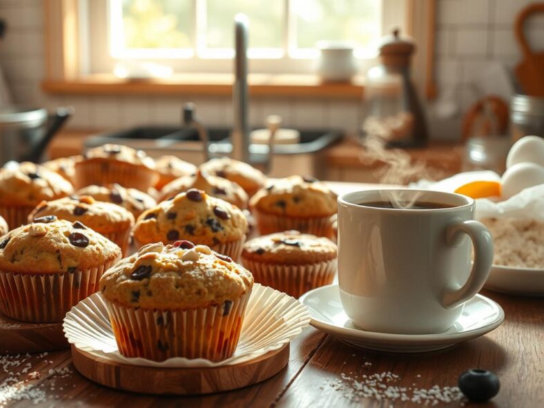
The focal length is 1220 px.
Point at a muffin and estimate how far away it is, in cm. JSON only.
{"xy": [177, 302], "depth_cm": 70.5}
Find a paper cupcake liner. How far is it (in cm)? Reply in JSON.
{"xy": [253, 340], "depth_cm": 74.9}
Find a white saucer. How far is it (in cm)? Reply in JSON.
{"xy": [351, 334], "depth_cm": 73.3}
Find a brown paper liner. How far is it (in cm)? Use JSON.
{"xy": [178, 330], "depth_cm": 71.0}
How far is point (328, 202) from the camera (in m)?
1.002
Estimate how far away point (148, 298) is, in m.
0.706
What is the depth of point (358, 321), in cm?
76.0
